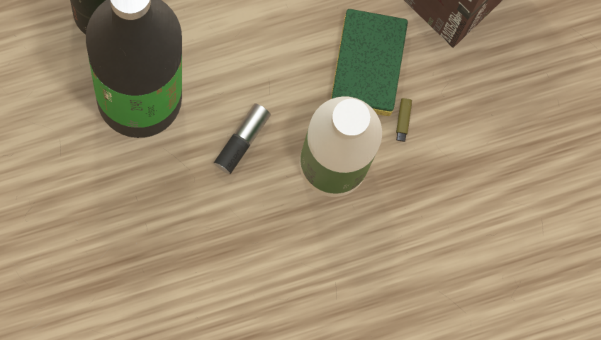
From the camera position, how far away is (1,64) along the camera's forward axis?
160.7 cm

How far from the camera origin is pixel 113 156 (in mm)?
1595

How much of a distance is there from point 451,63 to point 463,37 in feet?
0.09

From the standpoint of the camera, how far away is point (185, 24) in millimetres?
1625

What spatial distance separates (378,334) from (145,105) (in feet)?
0.95

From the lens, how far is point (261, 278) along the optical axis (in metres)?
1.58

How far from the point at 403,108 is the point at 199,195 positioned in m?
0.20

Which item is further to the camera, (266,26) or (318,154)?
(266,26)

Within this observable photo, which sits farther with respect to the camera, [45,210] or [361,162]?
[45,210]

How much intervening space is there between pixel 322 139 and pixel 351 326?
196mm

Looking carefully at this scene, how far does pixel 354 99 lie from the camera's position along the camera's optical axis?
144.1cm

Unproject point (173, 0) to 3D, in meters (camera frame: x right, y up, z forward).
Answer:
(-0.115, 0.153, 1.629)

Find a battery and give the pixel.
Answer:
[242, 138]

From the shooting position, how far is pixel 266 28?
162.9 cm

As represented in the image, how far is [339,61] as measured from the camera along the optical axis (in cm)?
160.2

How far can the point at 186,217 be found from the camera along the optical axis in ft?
5.21

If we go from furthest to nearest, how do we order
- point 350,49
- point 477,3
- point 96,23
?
point 350,49
point 477,3
point 96,23

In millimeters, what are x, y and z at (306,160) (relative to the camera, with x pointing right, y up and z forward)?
(5, 8, 1543)
